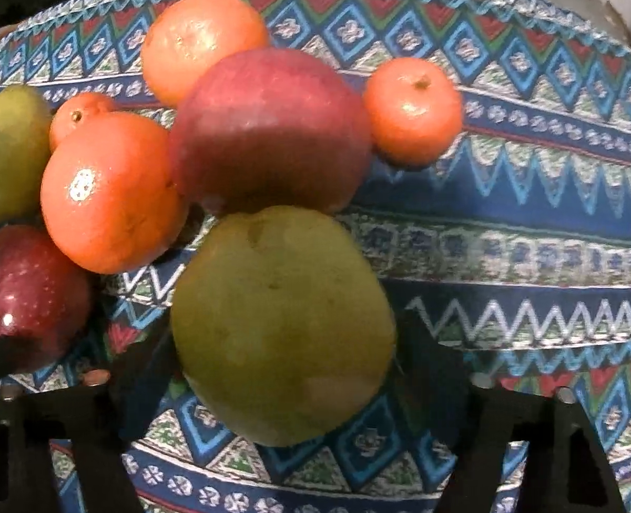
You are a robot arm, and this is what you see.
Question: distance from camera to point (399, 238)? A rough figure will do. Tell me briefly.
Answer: The depth is 141 millimetres.

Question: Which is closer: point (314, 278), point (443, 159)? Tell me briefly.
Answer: It's point (314, 278).

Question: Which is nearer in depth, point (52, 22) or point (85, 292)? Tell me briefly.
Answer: Point (85, 292) is in front.

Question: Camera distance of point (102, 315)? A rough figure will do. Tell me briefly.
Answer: Roughly 138 millimetres from the viewpoint.

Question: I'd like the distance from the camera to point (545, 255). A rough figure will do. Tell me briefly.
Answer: I'd say 132 millimetres.

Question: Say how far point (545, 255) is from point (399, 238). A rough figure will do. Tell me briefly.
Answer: Somewhere around 78 millimetres.

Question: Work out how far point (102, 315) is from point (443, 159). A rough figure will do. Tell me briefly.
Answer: Estimated: 187 millimetres.

